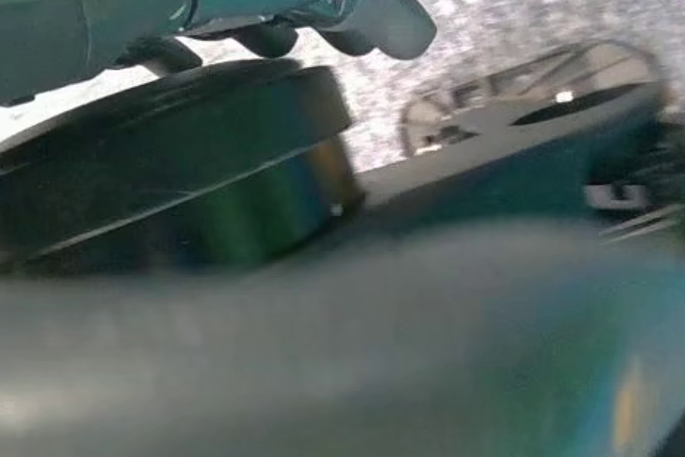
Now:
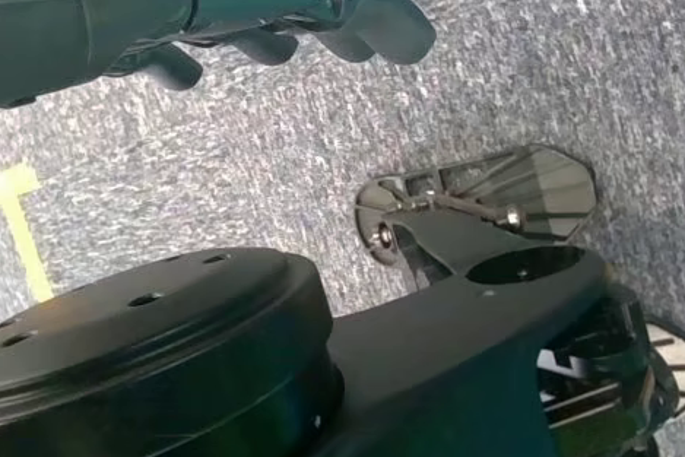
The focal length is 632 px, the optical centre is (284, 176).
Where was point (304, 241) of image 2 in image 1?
hidden
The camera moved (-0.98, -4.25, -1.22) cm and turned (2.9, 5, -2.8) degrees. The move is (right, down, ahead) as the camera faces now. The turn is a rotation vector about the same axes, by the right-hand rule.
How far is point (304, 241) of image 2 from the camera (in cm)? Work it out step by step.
Same point in image 1: hidden, so can't triangulate
Depth by eye ≈ 63.0 cm
